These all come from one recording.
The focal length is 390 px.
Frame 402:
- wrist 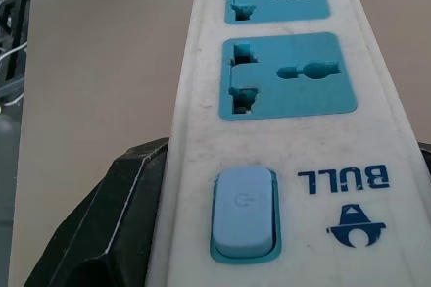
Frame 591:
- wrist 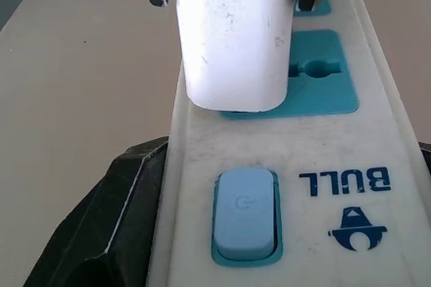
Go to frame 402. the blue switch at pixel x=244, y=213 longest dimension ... 1.7cm
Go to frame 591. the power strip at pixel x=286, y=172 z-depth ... 8.3cm
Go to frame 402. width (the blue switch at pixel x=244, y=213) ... 1.2cm
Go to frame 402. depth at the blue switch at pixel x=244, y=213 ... 6.8cm
